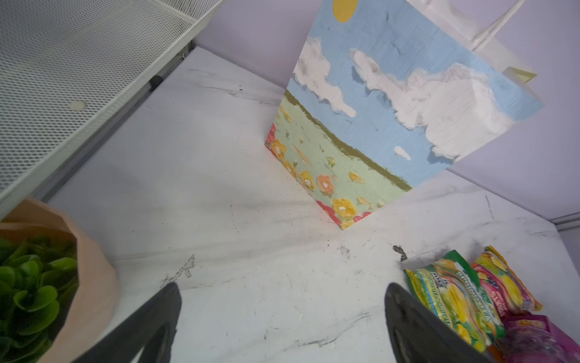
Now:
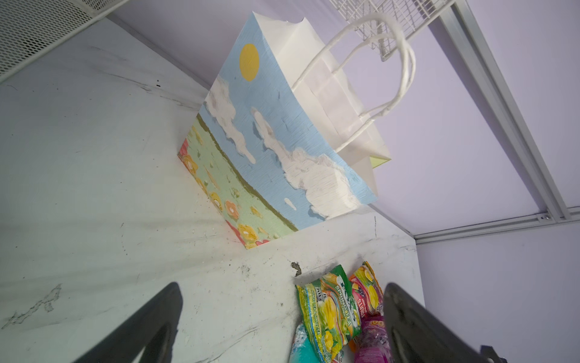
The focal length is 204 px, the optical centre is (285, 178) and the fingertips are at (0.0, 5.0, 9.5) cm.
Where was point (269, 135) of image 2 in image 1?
[374, 73]
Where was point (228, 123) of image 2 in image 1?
[321, 83]
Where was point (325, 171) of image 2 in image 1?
[456, 88]
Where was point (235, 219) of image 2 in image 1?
[329, 194]
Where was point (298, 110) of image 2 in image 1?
[416, 19]
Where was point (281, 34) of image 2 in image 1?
out of view
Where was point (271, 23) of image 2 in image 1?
out of view
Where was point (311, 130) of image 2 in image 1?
[436, 36]
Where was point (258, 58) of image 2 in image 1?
out of view
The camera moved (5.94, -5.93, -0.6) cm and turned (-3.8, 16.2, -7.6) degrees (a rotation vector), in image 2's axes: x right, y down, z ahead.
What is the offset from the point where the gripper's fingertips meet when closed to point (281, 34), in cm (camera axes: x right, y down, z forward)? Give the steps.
In image 1: out of view, so can't triangulate
Estimated depth ≈ 23.7 cm
Right of the camera ≈ -0.5 cm
Down from the camera ≈ -15.8 cm
Offset = (right, down, depth) − fingertips = (-0.5, -15.8, 23.7) − (0.0, 5.0, 9.5) = (-0.5, -20.8, 14.2) cm
Would closing now pinch that exact spot? no
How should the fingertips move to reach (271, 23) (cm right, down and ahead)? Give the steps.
In image 1: out of view, so can't triangulate
Estimated depth ≈ 20.7 cm
Right of the camera ≈ -1.4 cm
Down from the camera ≈ -14.8 cm
Offset = (right, down, depth) − fingertips = (-1.4, -14.8, 20.7) − (0.0, 5.0, 9.5) = (-1.4, -19.8, 11.2) cm
Would closing now pinch that exact spot? no
